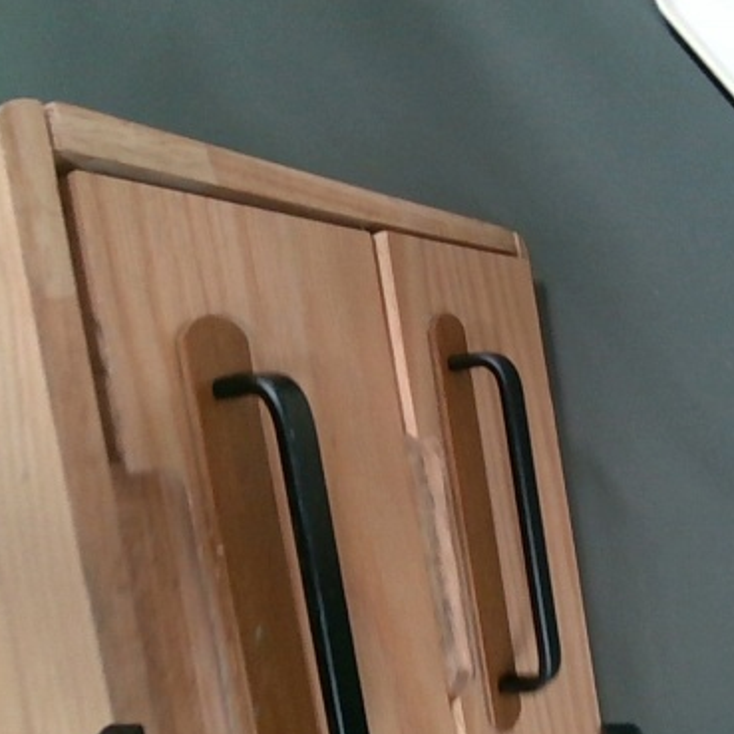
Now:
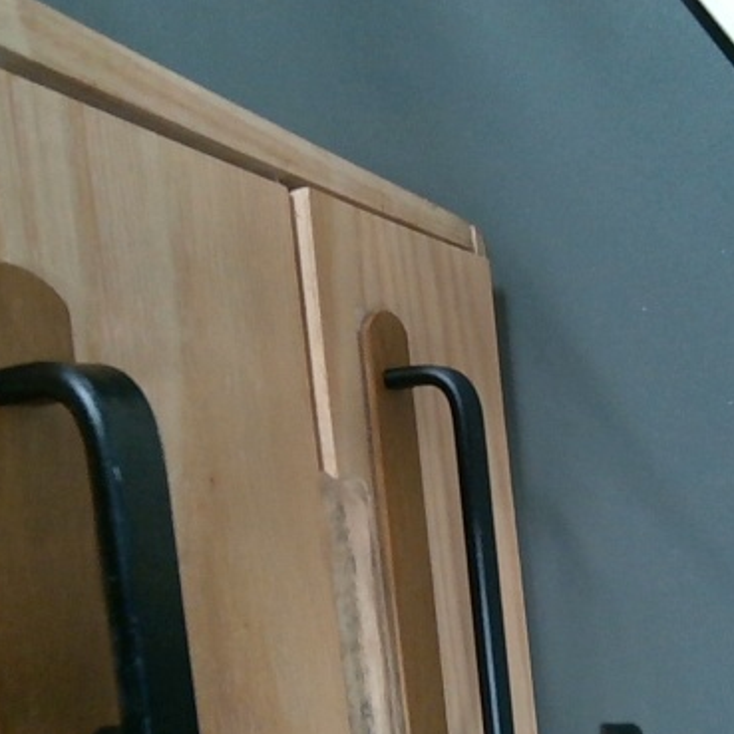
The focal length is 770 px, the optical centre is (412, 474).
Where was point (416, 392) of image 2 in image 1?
[473, 372]
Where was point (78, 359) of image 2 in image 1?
[254, 368]
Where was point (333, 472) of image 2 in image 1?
[414, 434]
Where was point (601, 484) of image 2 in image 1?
[630, 436]
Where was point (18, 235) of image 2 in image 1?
[217, 296]
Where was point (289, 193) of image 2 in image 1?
[372, 237]
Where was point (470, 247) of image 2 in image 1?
[513, 252]
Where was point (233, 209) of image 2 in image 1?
[336, 256]
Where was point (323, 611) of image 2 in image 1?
[411, 532]
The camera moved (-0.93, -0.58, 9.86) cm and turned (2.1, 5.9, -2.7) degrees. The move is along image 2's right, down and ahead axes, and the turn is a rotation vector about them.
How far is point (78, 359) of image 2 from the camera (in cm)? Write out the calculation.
In image 1: (254, 368)
Lens distortion: small
Without the rotation = (254, 368) rotated by (-2.1, -5.9, 2.7) degrees = (175, 385)
Parallax in x = 175 − 78 = 97 px
Pixels from centre = 175 − 412 = -237 px
Depth = (focal length × move right − pixels from centre × move ahead) ÷ parallax = (770 × (-0.93) − (-237) × 9.86) ÷ 97 = (-716.1 − (-2336.82)) ÷ 97 = 1620.72 ÷ 97 = 16.7 cm
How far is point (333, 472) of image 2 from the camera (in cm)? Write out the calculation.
In image 1: (414, 434)
Lens distortion: small
Without the rotation = (414, 434) rotated by (-2.1, -5.9, 2.7) degrees = (336, 460)
Parallax in y = 460 − 472 = -12 px
Pixels from centre = 460 − 474 = -14 px
Depth = (focal length × move down − pixels from centre × move ahead) ÷ parallax = (770 × (-0.58) − (-14) × 9.86) ÷ (-12) = (-446.6 − (-138.04)) ÷ (-12) = -308.56 ÷ (-12) = 25.7 cm
